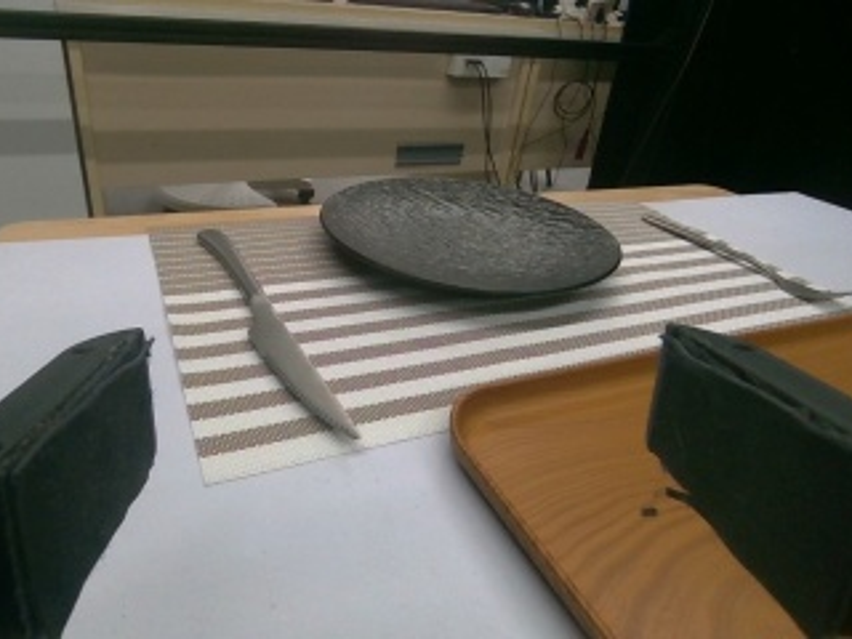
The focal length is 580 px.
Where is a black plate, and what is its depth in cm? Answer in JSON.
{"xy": [467, 235], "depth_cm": 42.6}
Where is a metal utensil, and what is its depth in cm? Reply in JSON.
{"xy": [794, 286], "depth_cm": 40.9}
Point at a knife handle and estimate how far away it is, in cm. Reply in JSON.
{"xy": [214, 240], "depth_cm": 39.5}
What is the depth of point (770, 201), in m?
0.596
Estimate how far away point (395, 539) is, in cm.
19.9
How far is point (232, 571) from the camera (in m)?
0.184
